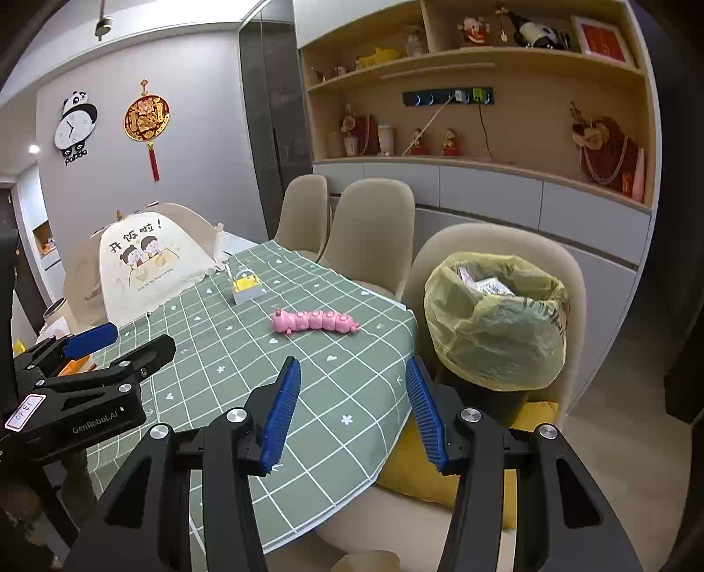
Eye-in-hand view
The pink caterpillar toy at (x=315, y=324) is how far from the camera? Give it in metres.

Roughly 0.437 metres.

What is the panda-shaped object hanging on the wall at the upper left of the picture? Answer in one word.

Clock

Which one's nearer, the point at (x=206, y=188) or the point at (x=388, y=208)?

The point at (x=388, y=208).

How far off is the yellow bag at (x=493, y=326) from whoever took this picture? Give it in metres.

Roughly 0.309 metres.

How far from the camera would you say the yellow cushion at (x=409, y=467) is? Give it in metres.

Roughly 0.433 metres.

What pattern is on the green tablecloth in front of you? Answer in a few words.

White grid lines

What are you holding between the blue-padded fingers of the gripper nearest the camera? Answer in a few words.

Nothing, it's empty

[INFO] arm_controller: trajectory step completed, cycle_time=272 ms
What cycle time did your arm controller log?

The arm controller logged a cycle time of 272 ms.

